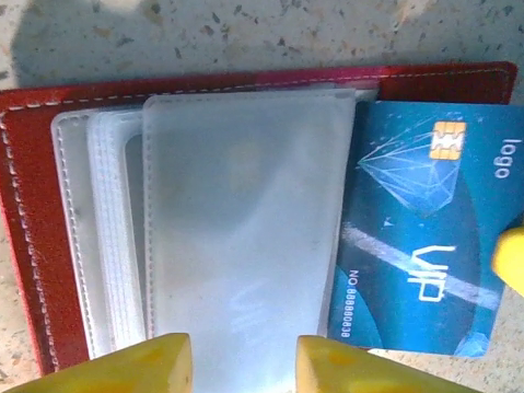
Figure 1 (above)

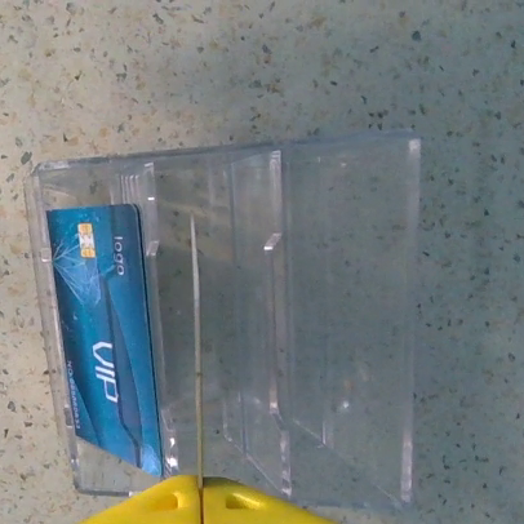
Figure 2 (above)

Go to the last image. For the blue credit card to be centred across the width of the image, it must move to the right.
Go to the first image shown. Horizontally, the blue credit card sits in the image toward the right.
